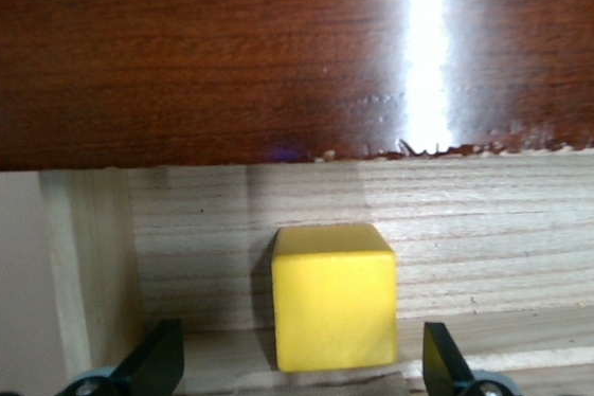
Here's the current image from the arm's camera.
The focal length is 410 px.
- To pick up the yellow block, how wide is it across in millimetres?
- Somewhere near 48 millimeters.
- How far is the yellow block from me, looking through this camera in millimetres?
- Roughly 161 millimeters.
